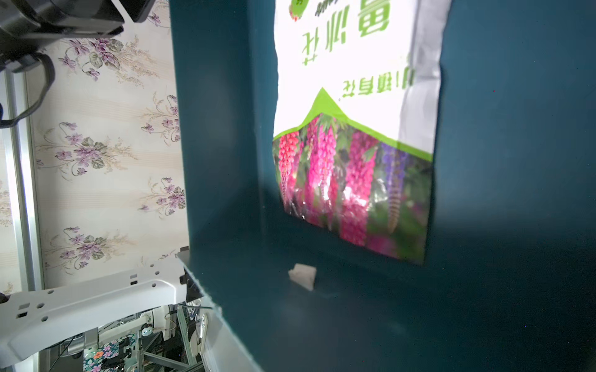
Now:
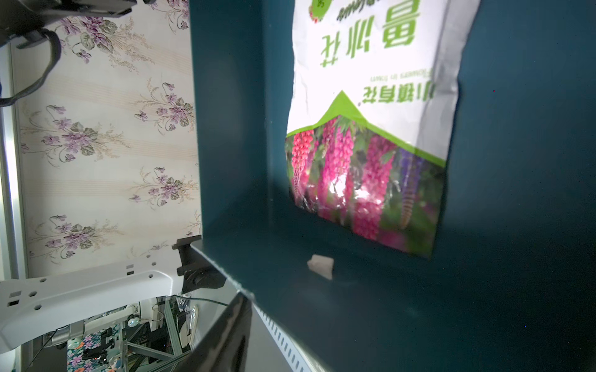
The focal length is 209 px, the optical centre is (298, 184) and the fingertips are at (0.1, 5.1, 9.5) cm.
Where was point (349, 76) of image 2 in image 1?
[329, 72]
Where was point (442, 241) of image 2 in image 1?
[435, 245]
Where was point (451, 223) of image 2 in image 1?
[443, 224]
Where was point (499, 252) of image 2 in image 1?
[497, 253]
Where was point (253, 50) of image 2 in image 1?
[238, 54]
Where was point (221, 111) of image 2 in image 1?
[206, 115]
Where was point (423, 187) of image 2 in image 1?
[409, 184]
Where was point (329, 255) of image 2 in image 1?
[312, 263]
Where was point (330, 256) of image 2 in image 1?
[313, 264]
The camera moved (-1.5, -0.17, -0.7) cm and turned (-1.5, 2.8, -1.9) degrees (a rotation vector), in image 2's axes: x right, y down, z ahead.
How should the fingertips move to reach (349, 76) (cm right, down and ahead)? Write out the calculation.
In image 1: (329, 72)
Lens distortion: small
Without the rotation = (329, 72) rotated by (1.5, -2.8, 1.9) degrees = (323, 67)
Shift in x = 323 - 349 = -26 px
Pixels from centre = 323 - 298 = 25 px
Depth = (focal length * move right - pixels from centre * move ahead) / shift = (209 * (-1.5) - 25 * (-0.7)) / (-26) = (-313.5 - (-17.5)) / (-26) = -296 / (-26) = 11.4 cm
Right of the camera ~ 2.8 cm
Down from the camera ~ -5.5 cm
From the fingertips = (right, down, depth) - fingertips = (2.8, -5.5, 11.4) - (0.1, 5.1, 9.5) = (2.7, -10.6, 1.9) cm
If I closed now, would that point be between the fingertips? no
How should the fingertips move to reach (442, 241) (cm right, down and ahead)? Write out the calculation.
In image 1: (435, 245)
Lens distortion: small
Without the rotation = (435, 245) rotated by (1.5, -2.8, 1.9) degrees = (418, 242)
Shift in x = 418 - 442 = -24 px
Pixels from centre = 418 - 298 = 120 px
Depth = (focal length * move right - pixels from centre * move ahead) / shift = (209 * (-1.5) - 120 * (-0.7)) / (-24) = (-313.5 - (-84)) / (-24) = -229.5 / (-24) = 9.6 cm
Right of the camera ~ 6.6 cm
Down from the camera ~ 2.4 cm
From the fingertips = (right, down, depth) - fingertips = (6.6, 2.4, 9.6) - (0.1, 5.1, 9.5) = (6.5, -2.7, 0.1) cm
If I closed now, would that point be between the fingertips? no
